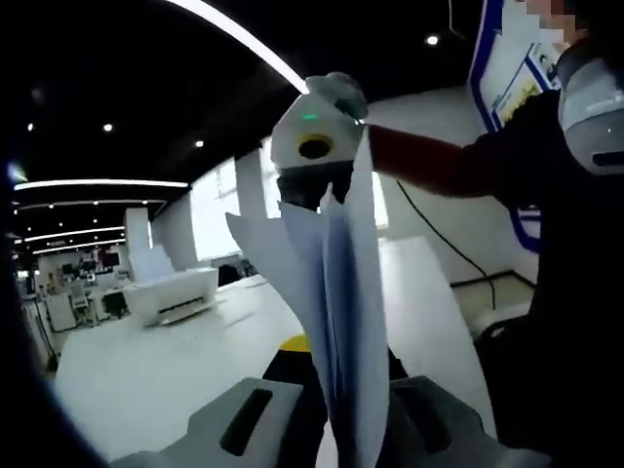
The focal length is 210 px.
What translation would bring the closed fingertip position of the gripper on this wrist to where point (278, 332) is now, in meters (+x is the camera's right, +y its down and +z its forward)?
(-0.117, 0.178, 0.304)

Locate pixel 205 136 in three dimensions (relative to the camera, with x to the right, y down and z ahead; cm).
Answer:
(-214.6, -169.4, 276.9)

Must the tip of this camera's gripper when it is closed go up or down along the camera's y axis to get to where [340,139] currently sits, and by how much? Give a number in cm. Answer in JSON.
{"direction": "up", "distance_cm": 12.4}

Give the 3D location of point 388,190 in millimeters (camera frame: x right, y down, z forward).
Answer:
(727, -543, 2443)

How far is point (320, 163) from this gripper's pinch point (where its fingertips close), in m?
0.115

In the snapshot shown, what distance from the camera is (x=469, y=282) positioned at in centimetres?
212.5

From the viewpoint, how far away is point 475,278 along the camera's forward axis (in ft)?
6.877

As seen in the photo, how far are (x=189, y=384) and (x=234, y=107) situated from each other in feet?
10.766

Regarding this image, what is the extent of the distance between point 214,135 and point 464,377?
3940mm

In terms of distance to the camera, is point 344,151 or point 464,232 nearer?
point 344,151

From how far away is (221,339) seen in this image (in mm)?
402

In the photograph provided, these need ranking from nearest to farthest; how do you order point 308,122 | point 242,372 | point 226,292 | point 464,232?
point 308,122, point 242,372, point 226,292, point 464,232

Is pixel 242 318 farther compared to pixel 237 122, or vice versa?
pixel 237 122

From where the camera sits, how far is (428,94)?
83.85 inches

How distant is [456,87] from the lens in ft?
6.415

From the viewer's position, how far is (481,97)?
5.191 feet

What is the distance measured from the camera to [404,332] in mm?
331

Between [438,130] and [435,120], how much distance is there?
0.152 meters

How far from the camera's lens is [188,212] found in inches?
159.22

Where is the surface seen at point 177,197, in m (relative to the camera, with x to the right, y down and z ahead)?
(-3.966, -0.966, 4.234)

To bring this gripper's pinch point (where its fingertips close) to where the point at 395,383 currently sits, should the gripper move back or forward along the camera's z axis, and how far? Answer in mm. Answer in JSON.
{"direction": "back", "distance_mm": 69}

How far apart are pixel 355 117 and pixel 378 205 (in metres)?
2.436

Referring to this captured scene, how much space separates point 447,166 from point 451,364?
0.927 ft

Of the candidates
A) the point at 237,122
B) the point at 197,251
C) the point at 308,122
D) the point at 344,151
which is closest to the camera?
the point at 308,122

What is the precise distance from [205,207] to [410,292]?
4.396 m

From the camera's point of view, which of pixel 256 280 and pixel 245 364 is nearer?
pixel 245 364

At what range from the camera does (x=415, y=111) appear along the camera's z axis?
2228mm
